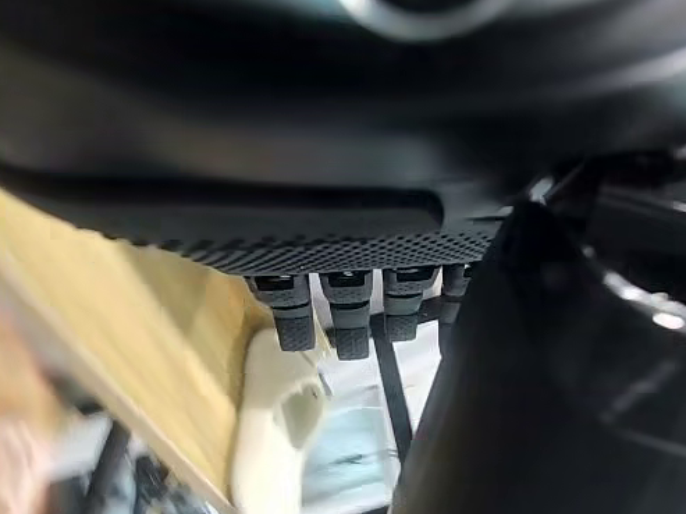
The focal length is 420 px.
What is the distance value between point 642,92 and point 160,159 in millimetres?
66

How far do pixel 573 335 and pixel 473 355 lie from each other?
0.018 meters

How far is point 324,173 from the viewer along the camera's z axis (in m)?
0.065

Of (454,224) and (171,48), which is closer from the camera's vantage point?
(171,48)

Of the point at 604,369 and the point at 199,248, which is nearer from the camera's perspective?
the point at 604,369

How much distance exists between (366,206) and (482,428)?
4.3 cm

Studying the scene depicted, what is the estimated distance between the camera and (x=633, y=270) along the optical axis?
0.196ft

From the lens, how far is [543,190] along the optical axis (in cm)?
6.7

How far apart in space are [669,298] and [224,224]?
7.1cm

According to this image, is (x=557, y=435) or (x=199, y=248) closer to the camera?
(x=557, y=435)

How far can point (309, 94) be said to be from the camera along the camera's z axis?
0.184ft

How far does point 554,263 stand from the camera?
6.0cm

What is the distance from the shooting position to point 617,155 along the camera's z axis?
2.38 inches

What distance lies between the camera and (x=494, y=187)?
6.7 cm

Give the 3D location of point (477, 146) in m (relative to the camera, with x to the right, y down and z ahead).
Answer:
(0.019, -0.015, 0.060)

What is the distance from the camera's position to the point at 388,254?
0.087 metres

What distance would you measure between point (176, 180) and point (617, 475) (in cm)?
8.0

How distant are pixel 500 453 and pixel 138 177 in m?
0.073

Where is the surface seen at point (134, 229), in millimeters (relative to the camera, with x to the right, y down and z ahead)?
(-36, -4, 79)

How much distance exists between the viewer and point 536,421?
6.3 centimetres

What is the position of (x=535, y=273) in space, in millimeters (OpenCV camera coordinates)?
(29, 3, 62)
